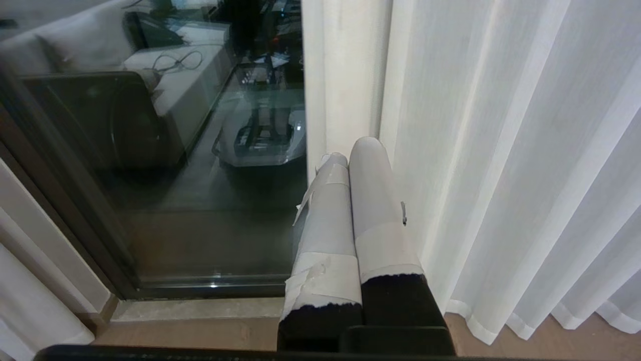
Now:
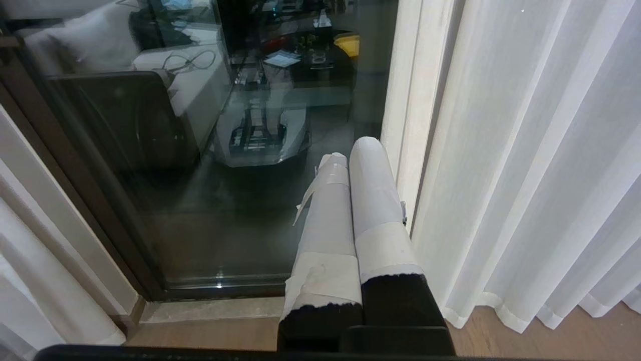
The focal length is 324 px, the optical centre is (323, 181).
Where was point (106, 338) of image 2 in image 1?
[73, 336]
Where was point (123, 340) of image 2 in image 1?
[91, 338]
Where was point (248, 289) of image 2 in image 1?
[224, 291]
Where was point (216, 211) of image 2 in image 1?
[194, 212]
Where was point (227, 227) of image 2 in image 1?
[205, 229]
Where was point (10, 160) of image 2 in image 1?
out of view
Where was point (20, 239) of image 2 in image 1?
out of view
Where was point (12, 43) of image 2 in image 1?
out of view
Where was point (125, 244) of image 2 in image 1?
[99, 241]
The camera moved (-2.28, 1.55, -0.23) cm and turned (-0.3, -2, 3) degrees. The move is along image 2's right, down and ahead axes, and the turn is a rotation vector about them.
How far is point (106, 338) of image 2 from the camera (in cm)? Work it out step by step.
Same point in image 1: (73, 336)
Lens distortion: small
With the camera's turn undone = (73, 336) rotated by (0.3, 2, -3) degrees = (99, 342)
Shift in x = 99 - 106 = -7 px, too small to triangulate
Estimated depth: about 111.1 cm
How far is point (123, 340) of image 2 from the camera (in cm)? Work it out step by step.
Same point in image 1: (91, 338)
Lens distortion: small
With the camera's turn undone = (91, 338) rotated by (0.3, 2, -3) degrees = (116, 344)
Shift in x = 116 - 123 = -7 px, too small to triangulate
Estimated depth: about 116.6 cm
